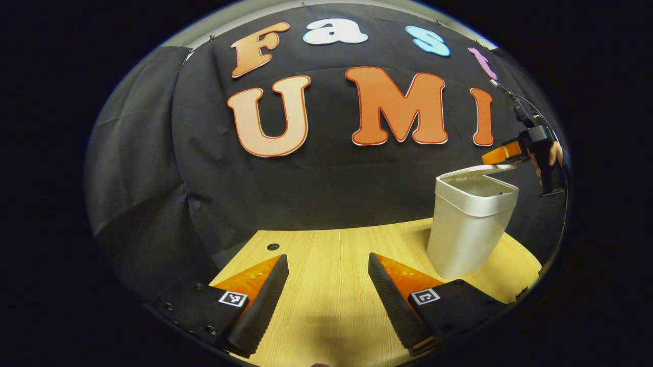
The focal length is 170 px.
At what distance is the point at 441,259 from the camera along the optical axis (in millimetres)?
332

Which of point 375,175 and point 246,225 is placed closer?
point 375,175

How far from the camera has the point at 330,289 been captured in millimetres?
374

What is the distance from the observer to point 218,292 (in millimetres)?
62

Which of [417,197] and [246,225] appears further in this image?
[246,225]

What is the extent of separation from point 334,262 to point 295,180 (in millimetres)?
348

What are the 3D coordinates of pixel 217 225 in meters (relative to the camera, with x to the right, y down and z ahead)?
(-0.471, 0.186, 0.573)

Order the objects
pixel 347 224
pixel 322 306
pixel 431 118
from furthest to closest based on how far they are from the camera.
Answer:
pixel 347 224
pixel 431 118
pixel 322 306

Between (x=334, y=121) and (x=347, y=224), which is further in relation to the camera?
(x=347, y=224)

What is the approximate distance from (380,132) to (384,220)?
0.396m

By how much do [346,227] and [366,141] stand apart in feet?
1.317

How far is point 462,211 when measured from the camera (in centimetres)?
25.5

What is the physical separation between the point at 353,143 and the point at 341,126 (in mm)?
73

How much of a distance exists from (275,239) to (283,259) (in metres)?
0.578

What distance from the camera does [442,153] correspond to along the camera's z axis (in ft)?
1.560

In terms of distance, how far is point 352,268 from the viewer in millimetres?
450

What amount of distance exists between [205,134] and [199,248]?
542mm

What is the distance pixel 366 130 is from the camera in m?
0.465

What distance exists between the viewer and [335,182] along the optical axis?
1.845 ft

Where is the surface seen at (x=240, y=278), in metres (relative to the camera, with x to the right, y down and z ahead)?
(-0.065, 0.078, 0.092)

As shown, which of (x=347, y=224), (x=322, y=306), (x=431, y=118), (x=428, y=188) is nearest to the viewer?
(x=322, y=306)

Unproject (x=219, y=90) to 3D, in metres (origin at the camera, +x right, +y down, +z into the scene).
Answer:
(-0.401, -0.408, 0.408)

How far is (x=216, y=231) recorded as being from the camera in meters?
0.573
